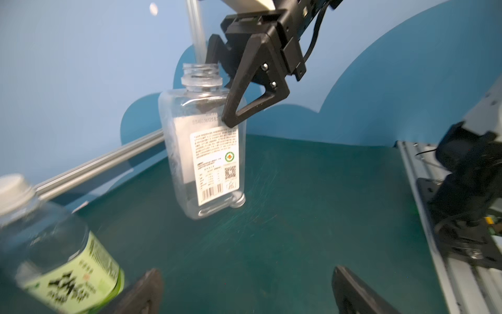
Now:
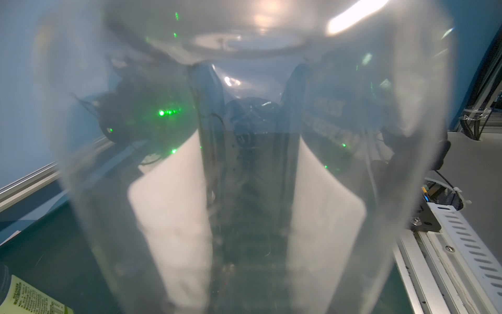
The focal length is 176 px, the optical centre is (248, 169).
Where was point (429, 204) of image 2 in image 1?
[495, 238]
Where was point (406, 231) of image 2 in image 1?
[460, 265]
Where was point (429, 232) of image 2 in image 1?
[492, 269]
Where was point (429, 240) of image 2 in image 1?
[491, 278]
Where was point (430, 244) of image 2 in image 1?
[493, 283]
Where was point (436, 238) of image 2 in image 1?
[500, 277]
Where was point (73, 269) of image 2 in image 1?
[124, 237]
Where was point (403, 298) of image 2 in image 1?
out of view
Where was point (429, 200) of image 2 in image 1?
[496, 233]
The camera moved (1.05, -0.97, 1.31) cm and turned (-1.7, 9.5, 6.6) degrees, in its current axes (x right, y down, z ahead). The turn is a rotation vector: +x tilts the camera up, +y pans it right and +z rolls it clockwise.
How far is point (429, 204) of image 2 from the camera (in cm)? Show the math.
Match in image 1: (495, 238)
Lens distortion: small, but non-square pixels can throw off triangulation
Estimated depth ≈ 32.0 cm
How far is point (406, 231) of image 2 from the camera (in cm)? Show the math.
Match in image 1: (460, 265)
Lens distortion: small, but non-square pixels can throw off triangulation
Estimated depth ≈ 29.3 cm
